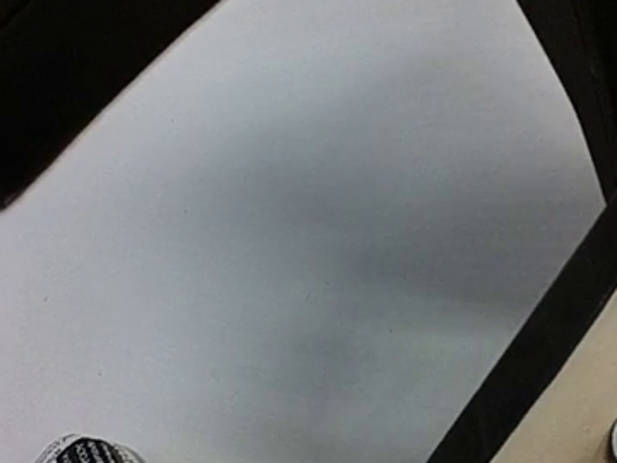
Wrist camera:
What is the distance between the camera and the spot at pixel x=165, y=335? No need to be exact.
22 cm
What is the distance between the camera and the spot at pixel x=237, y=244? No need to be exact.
22 cm
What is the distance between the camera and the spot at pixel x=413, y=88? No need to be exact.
21 cm
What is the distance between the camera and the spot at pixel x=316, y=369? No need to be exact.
18 cm
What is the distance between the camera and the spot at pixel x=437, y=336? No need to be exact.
17 cm
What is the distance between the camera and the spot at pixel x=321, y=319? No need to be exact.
19 cm
